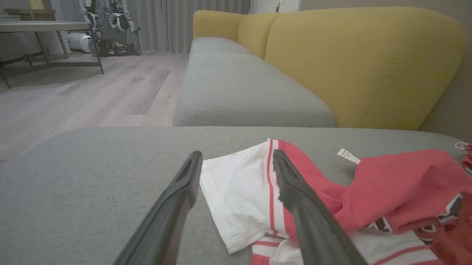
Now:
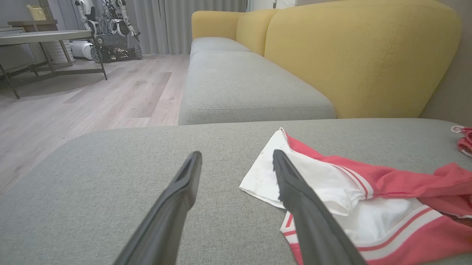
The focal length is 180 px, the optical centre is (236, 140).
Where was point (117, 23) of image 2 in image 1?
[117, 17]
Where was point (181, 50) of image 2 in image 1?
[181, 49]
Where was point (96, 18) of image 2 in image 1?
[96, 11]
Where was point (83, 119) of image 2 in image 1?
[75, 113]
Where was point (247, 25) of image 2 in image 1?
[249, 27]
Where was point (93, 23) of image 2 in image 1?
[93, 15]
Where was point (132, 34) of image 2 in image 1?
[132, 30]
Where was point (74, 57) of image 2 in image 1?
[71, 49]
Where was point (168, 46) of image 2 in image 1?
[168, 43]
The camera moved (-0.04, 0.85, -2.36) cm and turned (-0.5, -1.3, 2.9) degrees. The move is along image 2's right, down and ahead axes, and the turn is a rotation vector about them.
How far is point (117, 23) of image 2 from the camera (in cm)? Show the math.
Same point in image 1: (117, 17)
Lens distortion: too large to triangulate
Depth ≈ 254.0 cm
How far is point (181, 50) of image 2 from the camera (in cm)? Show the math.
Same point in image 1: (181, 49)
Lens distortion: small
Without the rotation = (181, 49) rotated by (0.5, 1.3, -2.9) degrees = (181, 50)
Shift in x = 181 − 181 = 0 px, too small to triangulate
Depth ≈ 330.6 cm
